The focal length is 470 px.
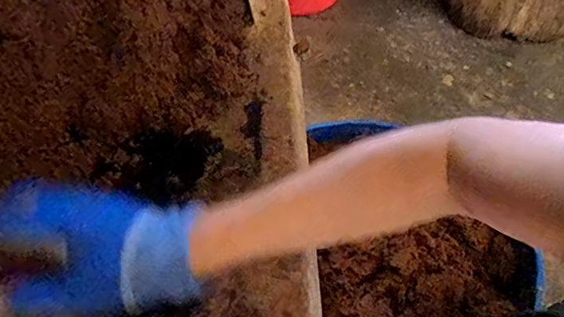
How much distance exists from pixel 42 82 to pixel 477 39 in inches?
38.06

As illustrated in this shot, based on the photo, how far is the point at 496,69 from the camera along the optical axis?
42.16 inches

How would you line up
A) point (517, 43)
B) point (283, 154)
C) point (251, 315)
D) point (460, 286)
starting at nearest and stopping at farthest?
point (251, 315), point (283, 154), point (460, 286), point (517, 43)

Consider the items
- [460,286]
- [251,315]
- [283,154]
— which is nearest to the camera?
[251,315]

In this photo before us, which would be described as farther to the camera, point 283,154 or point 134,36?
point 134,36

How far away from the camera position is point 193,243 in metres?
0.332

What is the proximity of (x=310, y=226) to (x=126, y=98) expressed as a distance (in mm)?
284

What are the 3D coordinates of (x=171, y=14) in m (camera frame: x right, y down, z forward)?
(-0.123, -0.167, 0.570)

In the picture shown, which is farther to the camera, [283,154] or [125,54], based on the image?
[125,54]

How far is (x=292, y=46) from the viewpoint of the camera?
61.7 centimetres

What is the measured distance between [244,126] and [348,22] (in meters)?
0.754

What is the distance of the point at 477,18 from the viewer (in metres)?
1.083

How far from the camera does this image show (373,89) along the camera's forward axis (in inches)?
40.13

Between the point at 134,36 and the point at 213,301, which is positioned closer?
the point at 213,301

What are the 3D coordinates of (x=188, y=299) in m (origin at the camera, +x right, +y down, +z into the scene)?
(-0.060, 0.095, 0.326)

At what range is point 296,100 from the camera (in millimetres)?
546

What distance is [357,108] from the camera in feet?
3.292

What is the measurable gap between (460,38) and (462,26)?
0.132ft

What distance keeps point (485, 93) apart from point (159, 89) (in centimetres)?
74.0

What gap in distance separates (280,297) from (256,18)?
0.393 m

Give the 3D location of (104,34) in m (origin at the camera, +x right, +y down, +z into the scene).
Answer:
(-0.185, -0.133, 0.539)

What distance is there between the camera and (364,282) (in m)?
0.536

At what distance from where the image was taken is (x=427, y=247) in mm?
560
